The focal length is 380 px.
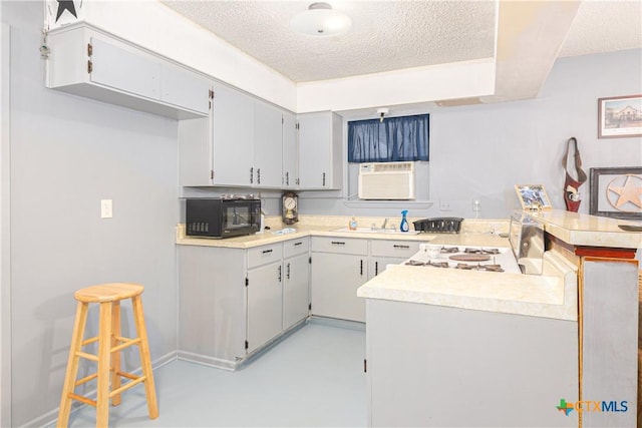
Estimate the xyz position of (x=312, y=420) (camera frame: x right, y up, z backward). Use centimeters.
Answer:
(-5, -115, -210)

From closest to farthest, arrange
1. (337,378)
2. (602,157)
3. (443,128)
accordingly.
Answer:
(337,378) < (602,157) < (443,128)

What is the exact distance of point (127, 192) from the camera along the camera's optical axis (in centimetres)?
251

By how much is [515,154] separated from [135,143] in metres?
3.18

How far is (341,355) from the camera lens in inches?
118

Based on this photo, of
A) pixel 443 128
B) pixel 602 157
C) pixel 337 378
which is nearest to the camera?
pixel 337 378

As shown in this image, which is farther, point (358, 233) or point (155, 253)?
point (358, 233)

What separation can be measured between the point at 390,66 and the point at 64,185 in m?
2.80

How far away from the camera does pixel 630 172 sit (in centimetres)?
308

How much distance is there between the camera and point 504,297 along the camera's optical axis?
107cm

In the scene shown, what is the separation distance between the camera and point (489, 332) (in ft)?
3.49

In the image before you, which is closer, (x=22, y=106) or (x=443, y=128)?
(x=22, y=106)

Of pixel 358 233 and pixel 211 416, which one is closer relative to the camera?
pixel 211 416

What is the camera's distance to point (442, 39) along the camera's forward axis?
2.90 m

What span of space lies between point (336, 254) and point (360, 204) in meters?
0.74

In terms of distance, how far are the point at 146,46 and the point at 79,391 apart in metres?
2.10

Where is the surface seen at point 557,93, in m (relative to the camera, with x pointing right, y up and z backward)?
(2.07, 1.06, -3.30)

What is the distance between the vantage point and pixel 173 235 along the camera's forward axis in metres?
2.91

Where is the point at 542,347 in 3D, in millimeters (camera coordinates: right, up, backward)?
(595, -359, -1011)

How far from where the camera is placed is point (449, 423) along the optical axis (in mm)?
1102

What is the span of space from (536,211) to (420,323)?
1.27 m

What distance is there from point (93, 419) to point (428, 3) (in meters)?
3.16

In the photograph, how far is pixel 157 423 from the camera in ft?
6.75
